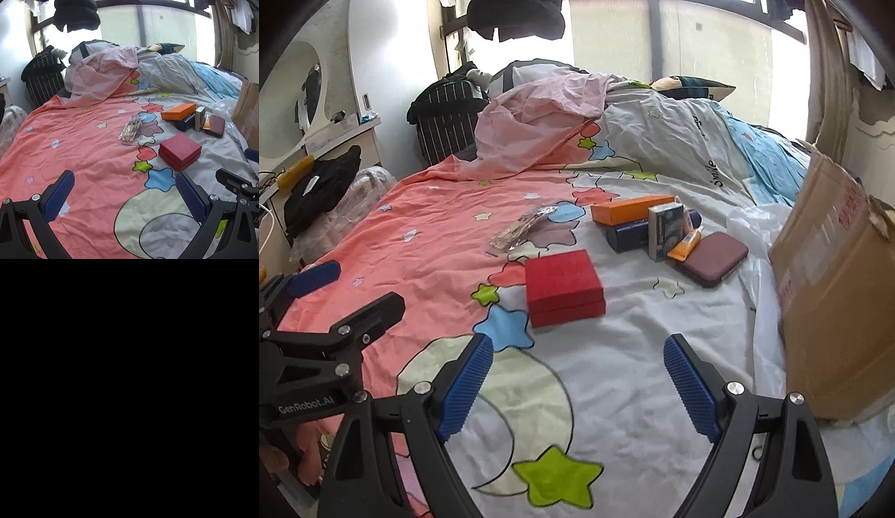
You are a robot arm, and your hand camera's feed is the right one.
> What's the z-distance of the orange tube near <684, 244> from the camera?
roughly 27.2 centimeters
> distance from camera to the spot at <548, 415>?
roughly 16.7 centimeters
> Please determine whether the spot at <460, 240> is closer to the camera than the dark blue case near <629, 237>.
no
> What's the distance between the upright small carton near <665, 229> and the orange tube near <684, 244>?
roughly 3.5 centimeters
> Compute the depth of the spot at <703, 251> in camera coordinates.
roughly 27.1 centimeters
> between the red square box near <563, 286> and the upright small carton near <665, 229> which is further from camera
the upright small carton
